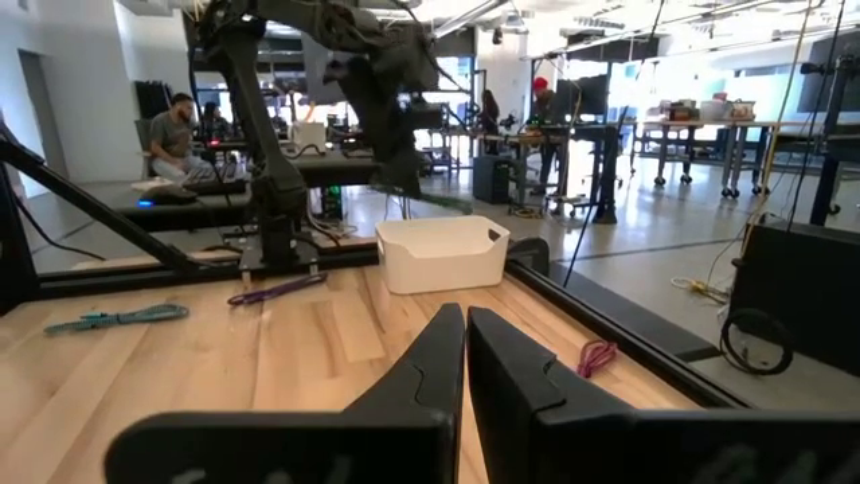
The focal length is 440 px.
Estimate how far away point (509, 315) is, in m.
0.581
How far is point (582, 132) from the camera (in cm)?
420.1
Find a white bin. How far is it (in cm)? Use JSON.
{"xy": [470, 241], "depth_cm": 77.2}
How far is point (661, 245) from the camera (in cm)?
346.7
